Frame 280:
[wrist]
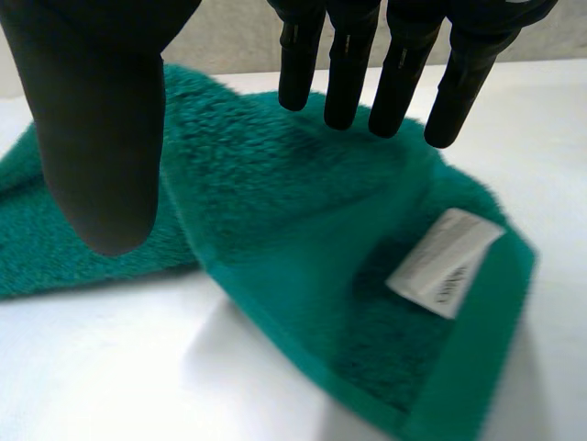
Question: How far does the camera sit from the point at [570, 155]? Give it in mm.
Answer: 259mm.

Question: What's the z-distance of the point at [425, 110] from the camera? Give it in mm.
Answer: 398mm.

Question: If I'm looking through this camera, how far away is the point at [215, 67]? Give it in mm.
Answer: 732mm.

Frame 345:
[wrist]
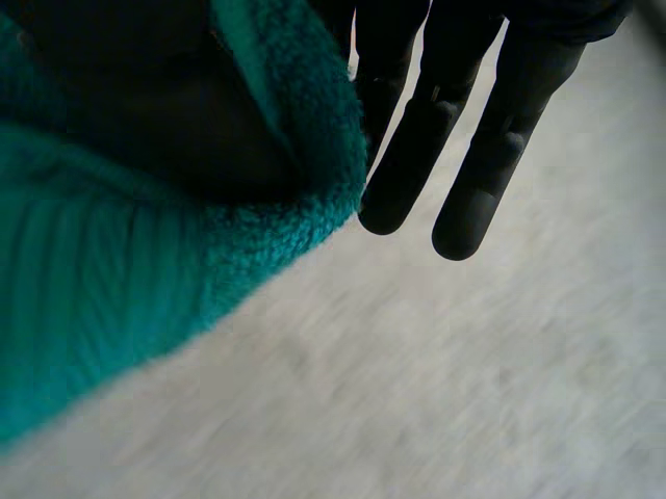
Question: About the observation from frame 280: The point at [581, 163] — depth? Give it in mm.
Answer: 249mm.

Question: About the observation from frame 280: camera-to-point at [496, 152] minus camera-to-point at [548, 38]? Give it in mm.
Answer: -269mm.

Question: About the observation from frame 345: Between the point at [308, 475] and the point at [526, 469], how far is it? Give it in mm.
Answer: 314mm.

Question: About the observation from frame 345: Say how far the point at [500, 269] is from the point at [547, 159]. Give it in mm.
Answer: 260mm.

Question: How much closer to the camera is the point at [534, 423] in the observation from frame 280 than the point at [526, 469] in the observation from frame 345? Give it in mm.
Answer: 424mm.

